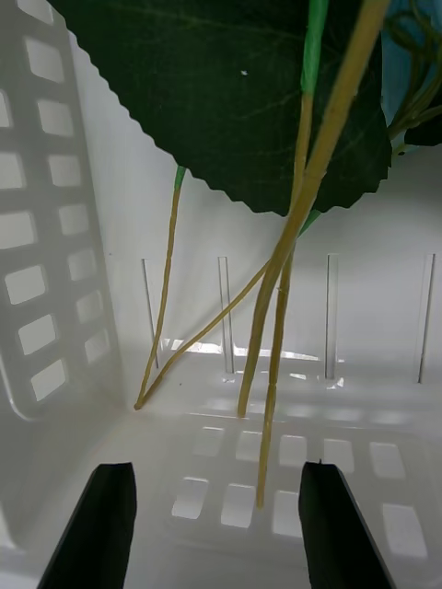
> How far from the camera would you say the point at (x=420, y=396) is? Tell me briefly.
I'd say 20.2 centimetres.
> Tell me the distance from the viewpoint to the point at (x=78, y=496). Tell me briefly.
The camera is 18.6 centimetres from the point at (x=78, y=496).
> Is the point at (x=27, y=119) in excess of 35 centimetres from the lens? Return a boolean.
false
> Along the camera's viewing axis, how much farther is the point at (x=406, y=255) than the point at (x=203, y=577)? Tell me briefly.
The gap is 3.4 centimetres.
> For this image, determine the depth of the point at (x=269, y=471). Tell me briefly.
That's 19.6 centimetres.
